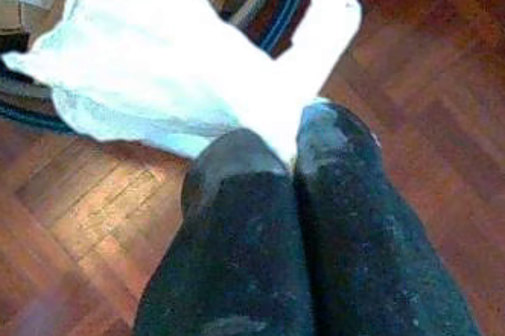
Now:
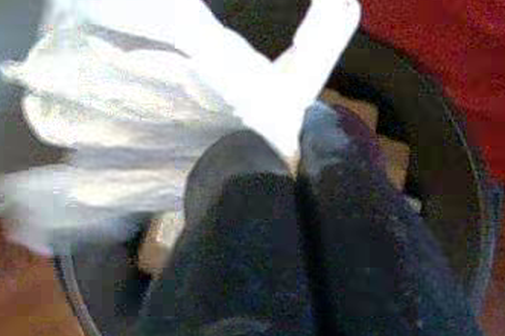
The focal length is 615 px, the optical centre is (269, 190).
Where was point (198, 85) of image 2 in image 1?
moved
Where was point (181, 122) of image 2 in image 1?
moved
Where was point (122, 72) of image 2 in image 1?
moved
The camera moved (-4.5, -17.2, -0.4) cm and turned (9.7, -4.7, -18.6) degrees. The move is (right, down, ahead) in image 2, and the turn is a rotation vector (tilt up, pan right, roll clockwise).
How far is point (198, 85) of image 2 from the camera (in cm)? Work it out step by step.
Same point in image 1: it moved, so can't triangulate
Depth ≈ 10.2 cm
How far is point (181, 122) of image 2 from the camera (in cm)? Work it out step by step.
Same point in image 1: it moved, so can't triangulate
Depth ≈ 10.6 cm
